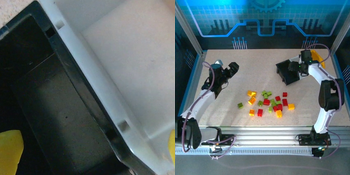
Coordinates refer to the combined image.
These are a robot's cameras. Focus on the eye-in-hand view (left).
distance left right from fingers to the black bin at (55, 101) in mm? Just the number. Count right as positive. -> -48
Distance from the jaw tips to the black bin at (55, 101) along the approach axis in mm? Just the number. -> 100
